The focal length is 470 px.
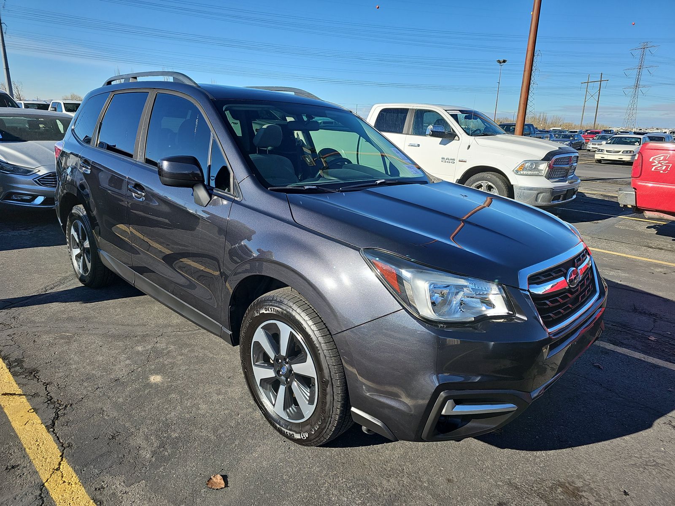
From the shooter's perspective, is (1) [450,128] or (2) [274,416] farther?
(1) [450,128]

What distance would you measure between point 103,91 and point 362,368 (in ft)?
11.9

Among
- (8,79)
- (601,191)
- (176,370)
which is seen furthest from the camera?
(8,79)

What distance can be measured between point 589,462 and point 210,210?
2.44 metres

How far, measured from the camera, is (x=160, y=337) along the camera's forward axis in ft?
11.9

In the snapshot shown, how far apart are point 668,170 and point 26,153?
9.41 metres

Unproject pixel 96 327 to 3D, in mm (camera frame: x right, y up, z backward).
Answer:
(-1927, -599, -3732)

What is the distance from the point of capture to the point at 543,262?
2.22m

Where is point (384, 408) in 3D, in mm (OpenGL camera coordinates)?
(206, -674, -2023)

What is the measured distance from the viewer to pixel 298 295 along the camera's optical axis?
229 centimetres

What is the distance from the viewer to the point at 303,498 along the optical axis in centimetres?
213

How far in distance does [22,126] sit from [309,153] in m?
7.11

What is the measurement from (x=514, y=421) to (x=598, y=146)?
30.1 metres

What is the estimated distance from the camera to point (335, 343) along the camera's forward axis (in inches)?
83.2

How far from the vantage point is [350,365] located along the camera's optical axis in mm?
2078

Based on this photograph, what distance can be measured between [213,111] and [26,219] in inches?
252

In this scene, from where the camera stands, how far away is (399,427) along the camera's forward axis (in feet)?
6.59

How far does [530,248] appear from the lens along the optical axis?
2.30 m

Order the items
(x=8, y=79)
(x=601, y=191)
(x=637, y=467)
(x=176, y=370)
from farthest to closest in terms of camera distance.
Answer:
(x=8, y=79) > (x=601, y=191) > (x=176, y=370) > (x=637, y=467)

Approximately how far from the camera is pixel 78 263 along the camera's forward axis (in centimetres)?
455

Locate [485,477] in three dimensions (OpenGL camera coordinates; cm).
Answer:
(72, -110, -229)

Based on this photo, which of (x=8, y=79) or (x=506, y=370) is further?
(x=8, y=79)

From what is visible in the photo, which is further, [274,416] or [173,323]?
[173,323]
